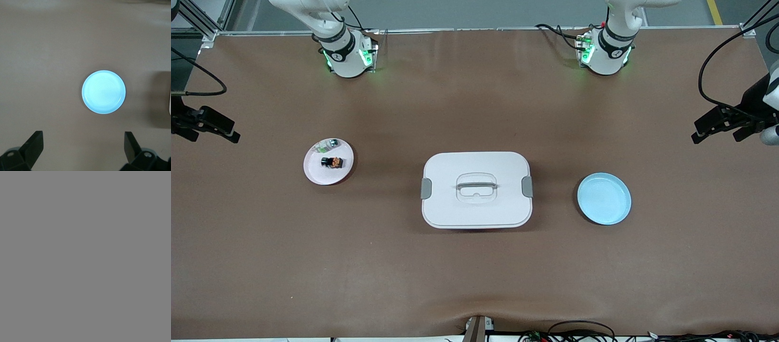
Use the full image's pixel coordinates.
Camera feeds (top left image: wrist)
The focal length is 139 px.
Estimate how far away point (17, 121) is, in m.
0.598
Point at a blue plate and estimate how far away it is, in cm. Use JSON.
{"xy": [103, 92], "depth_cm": 60.0}
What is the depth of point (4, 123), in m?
0.596
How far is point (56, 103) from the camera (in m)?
0.599
